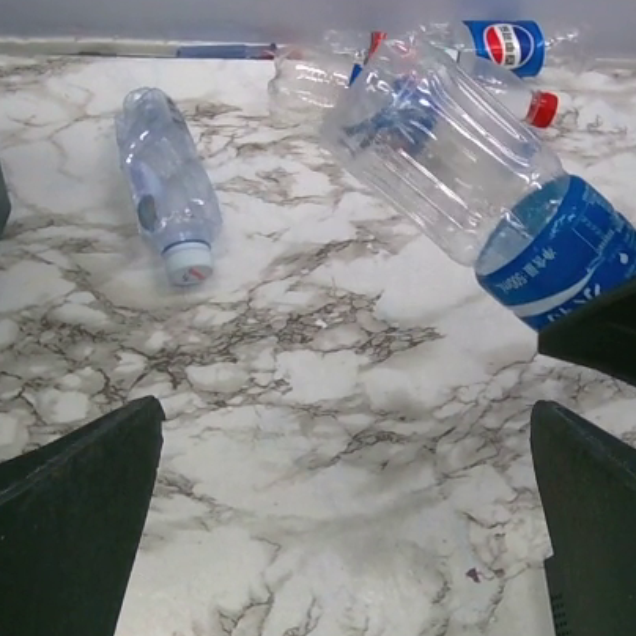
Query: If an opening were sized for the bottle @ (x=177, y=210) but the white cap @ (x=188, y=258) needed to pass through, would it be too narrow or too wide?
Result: too wide
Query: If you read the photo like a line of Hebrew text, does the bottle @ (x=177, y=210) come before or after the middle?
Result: after
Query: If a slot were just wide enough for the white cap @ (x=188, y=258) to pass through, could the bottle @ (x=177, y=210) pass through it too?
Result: no
